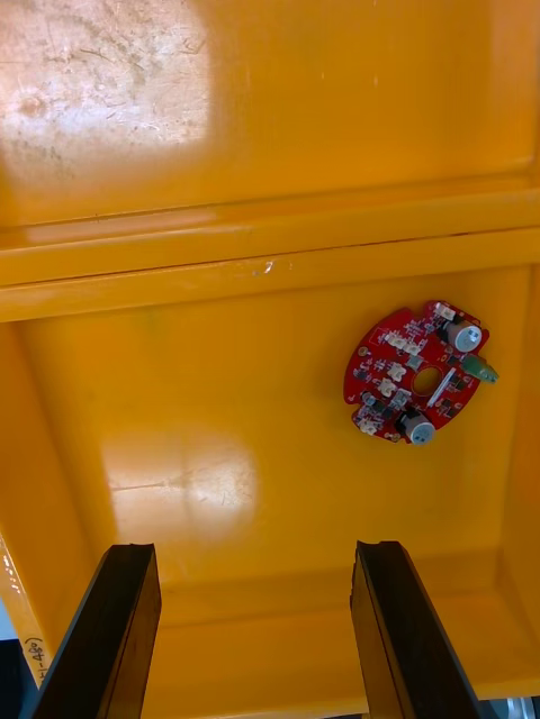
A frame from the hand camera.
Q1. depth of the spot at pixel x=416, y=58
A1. 21.5 centimetres

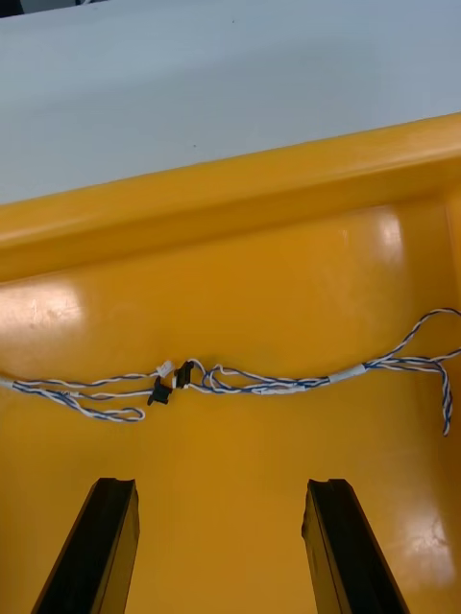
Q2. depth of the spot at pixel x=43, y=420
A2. 20.3 centimetres

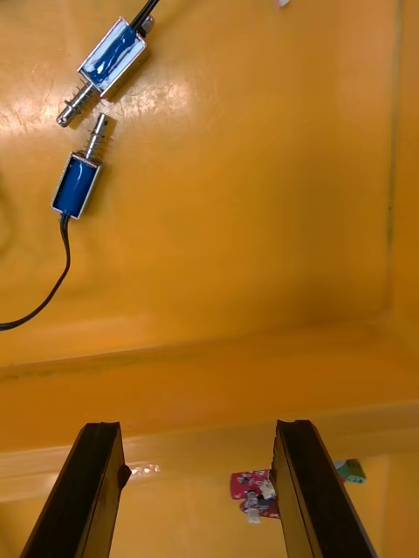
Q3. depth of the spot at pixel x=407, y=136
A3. 16.8 centimetres

